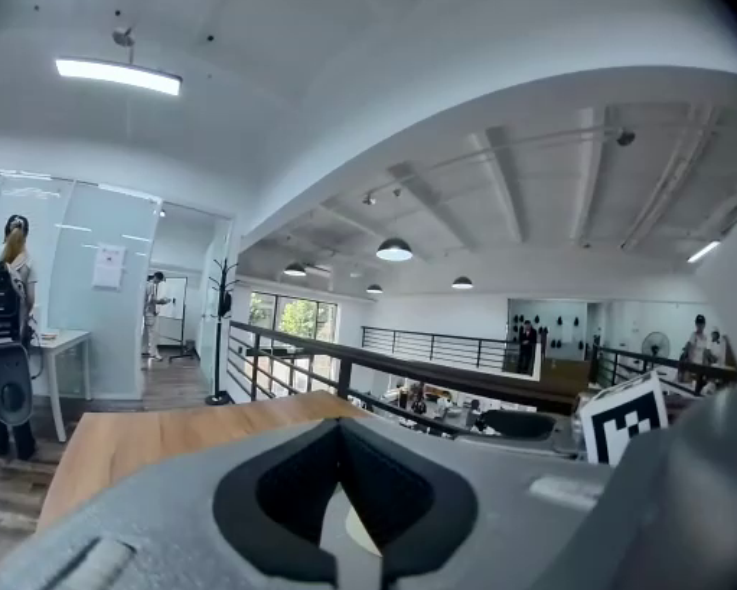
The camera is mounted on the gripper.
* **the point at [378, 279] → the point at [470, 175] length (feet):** 16.5
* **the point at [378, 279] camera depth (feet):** 26.2
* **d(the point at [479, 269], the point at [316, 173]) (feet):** 19.0
